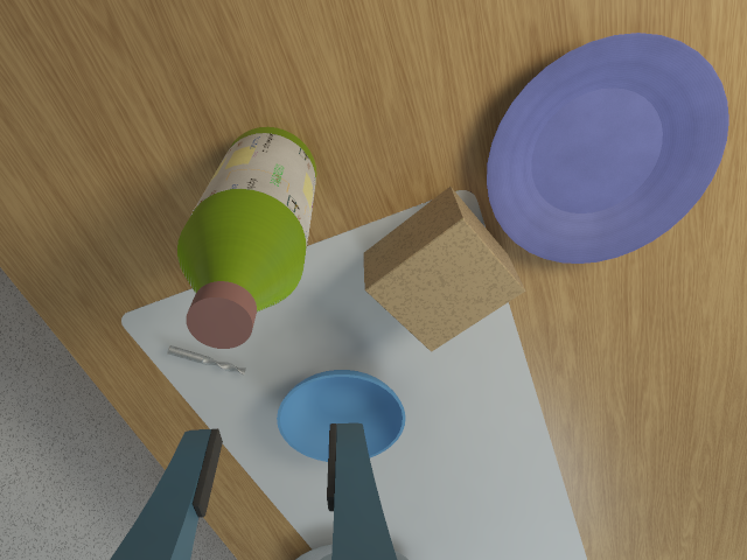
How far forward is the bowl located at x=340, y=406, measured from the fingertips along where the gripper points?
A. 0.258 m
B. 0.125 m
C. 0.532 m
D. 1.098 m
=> A
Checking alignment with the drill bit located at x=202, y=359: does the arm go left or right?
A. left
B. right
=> A
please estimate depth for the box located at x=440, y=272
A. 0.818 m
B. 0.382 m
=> B
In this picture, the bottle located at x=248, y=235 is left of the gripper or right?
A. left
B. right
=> A
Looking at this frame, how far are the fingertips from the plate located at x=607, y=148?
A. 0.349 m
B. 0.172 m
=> A
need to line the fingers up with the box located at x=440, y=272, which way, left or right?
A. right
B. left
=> A
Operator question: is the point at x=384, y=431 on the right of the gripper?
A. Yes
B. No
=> A
